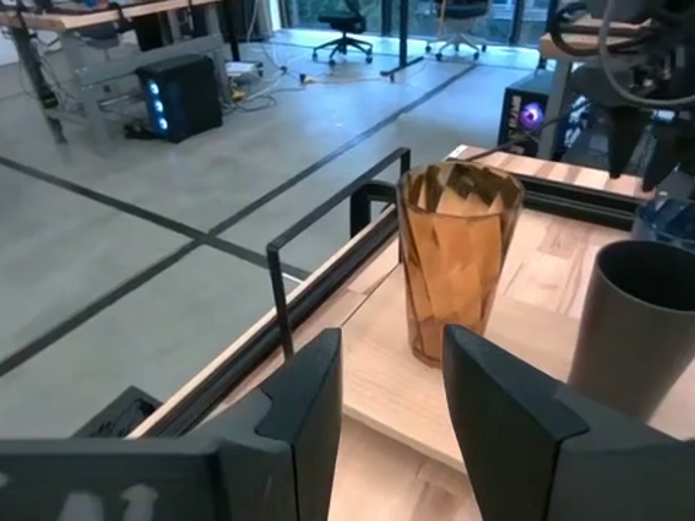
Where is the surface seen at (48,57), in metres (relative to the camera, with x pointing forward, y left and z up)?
(3.088, 1.984, 1.349)

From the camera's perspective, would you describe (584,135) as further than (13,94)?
No

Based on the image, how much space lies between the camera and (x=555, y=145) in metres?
2.170

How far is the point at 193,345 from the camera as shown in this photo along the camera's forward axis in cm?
164.9

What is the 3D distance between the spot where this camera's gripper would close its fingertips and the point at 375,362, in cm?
30.8

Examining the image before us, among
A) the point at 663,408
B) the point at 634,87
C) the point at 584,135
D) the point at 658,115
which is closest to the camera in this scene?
the point at 663,408

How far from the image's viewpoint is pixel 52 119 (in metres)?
3.338

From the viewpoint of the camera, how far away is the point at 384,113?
11.762 feet

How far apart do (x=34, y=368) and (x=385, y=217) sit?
1506mm

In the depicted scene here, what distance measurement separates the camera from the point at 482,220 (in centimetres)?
30.0

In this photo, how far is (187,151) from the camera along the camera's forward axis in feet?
10.351

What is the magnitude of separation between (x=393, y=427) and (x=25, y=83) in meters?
5.609

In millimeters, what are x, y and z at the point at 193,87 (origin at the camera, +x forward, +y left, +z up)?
(3223, 1061, 1189)

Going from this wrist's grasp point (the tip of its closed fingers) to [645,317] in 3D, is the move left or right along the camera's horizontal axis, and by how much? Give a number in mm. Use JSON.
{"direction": "right", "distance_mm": 162}

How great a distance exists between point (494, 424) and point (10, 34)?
393.2 cm

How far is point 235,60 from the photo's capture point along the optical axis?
468.1 centimetres

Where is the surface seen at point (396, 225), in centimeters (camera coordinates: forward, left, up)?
(66.6, -6.8, 5.0)

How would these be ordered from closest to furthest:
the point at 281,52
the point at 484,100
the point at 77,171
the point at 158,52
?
the point at 77,171
the point at 158,52
the point at 484,100
the point at 281,52

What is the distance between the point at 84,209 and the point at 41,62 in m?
1.375

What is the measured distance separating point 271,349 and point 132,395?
0.432 m

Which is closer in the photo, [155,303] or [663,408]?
[663,408]

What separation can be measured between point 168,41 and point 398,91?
6.066 ft

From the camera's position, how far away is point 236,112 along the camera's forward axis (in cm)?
376.2

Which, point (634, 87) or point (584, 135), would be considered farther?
point (584, 135)

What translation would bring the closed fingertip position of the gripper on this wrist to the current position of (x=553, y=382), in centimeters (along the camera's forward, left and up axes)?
(-3.4, -2.3, 0.0)

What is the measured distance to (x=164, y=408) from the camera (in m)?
0.421

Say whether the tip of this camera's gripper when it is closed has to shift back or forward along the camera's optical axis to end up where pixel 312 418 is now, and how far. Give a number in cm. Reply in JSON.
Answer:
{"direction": "back", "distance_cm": 4.3}
